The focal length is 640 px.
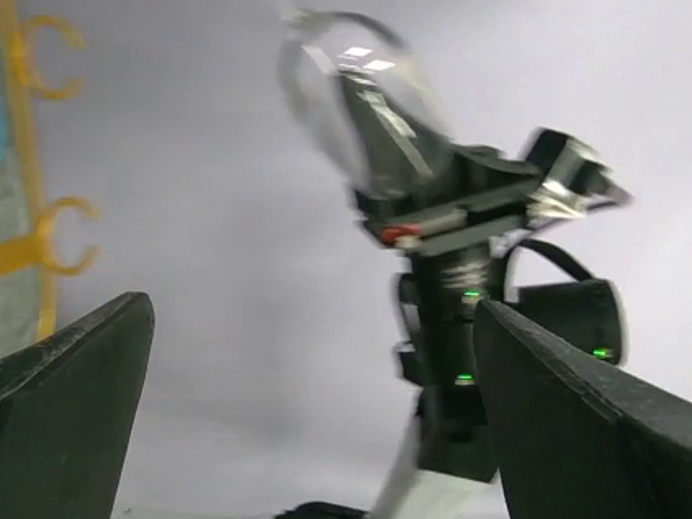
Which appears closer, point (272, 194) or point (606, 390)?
point (606, 390)

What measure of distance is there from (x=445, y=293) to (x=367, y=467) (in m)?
0.58

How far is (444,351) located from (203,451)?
2.011 ft

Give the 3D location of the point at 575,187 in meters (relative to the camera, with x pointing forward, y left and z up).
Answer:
(0.410, -0.145, 0.046)

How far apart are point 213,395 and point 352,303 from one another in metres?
0.24

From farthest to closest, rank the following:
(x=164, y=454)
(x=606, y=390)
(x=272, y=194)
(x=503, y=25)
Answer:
(x=164, y=454)
(x=272, y=194)
(x=503, y=25)
(x=606, y=390)

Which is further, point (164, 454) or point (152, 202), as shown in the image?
point (164, 454)

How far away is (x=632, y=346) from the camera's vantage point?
0.86 meters

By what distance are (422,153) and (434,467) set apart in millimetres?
251

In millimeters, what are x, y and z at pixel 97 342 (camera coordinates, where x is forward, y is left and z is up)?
(113, 44, -15)

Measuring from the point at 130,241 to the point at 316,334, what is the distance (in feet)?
0.93

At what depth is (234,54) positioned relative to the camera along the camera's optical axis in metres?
0.79

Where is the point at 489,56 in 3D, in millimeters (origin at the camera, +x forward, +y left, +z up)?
(771, -174, 246)

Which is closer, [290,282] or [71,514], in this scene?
[71,514]

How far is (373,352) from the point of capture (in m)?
0.87

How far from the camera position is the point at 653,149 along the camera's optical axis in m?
0.79

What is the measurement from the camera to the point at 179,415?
91.5 cm

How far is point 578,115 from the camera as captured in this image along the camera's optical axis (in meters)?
0.78

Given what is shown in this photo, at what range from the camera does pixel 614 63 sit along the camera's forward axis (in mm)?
766

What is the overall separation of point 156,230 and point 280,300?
193mm

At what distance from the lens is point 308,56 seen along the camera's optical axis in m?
0.30

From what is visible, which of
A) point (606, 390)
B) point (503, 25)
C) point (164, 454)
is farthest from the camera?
point (164, 454)

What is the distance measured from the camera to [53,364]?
0.10 metres
